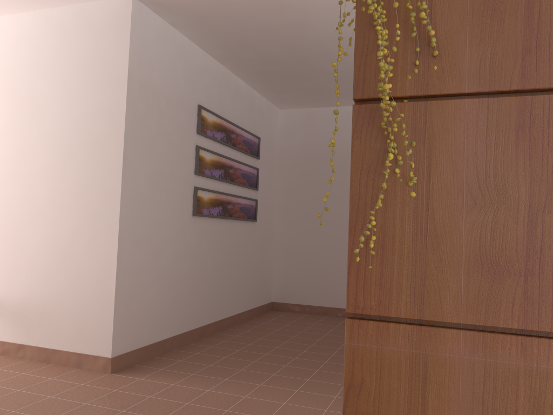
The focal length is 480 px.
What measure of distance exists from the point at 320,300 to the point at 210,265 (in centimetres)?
185

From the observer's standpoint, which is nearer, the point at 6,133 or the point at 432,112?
the point at 432,112

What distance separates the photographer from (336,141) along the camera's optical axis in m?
5.76

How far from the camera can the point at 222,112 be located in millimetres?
4524

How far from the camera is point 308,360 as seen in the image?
3611 mm

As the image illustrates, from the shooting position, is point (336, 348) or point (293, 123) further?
point (293, 123)

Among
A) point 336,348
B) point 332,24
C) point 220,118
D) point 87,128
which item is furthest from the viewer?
point 220,118

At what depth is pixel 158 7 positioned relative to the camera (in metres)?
3.37

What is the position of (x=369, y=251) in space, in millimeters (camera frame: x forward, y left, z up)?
(876, -169, -81)

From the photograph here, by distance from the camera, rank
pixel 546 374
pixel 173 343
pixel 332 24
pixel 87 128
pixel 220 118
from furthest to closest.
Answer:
1. pixel 220 118
2. pixel 173 343
3. pixel 332 24
4. pixel 87 128
5. pixel 546 374

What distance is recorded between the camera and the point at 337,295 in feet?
18.5

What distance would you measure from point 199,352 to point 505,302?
10.5ft

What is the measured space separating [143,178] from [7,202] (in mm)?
1034

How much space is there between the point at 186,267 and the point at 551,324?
3.42 meters

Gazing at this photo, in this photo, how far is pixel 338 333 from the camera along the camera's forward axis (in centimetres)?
466

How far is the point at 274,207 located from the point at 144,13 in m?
3.03

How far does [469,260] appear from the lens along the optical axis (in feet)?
2.69

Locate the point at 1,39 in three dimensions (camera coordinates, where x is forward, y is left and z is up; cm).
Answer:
(360, 207, 126)

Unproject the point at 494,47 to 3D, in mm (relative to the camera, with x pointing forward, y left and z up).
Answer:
(826, -377, 276)

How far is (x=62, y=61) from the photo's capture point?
339 cm

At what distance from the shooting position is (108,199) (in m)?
3.18

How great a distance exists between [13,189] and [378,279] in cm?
335

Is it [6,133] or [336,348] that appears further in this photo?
[336,348]
